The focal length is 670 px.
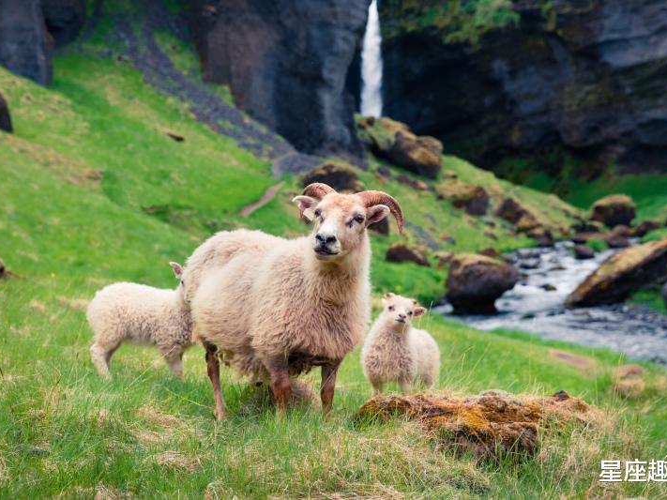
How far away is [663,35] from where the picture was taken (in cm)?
7591

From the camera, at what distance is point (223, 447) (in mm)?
5684

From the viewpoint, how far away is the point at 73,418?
565 centimetres

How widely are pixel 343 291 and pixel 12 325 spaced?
6.01 metres

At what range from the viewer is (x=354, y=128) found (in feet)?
205

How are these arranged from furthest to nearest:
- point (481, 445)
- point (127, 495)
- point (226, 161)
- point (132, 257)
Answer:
point (226, 161)
point (132, 257)
point (481, 445)
point (127, 495)

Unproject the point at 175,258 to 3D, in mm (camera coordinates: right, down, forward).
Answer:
(-6534, 350, 27958)

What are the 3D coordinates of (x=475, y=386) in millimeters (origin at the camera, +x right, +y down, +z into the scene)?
(2419, 2338, 11506)

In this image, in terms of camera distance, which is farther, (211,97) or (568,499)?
(211,97)

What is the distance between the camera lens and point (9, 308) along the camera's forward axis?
12.0 m

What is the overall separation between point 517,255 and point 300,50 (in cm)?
2611

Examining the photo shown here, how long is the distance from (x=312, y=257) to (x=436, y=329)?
1525 cm

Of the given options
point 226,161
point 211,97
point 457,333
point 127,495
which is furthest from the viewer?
point 211,97

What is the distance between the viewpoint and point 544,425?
23.4ft

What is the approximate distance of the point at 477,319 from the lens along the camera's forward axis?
105 ft

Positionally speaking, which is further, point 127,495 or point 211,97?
point 211,97

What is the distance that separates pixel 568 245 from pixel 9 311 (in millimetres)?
49764

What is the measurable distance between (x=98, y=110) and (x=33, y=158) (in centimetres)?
1298

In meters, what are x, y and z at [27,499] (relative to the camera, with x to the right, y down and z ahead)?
(-2.03, 1.65, 4.47)

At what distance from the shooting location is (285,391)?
23.8ft

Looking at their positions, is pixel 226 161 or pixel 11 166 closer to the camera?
pixel 11 166

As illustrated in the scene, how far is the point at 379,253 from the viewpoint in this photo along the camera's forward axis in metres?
41.1

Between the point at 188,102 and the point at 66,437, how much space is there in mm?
50240
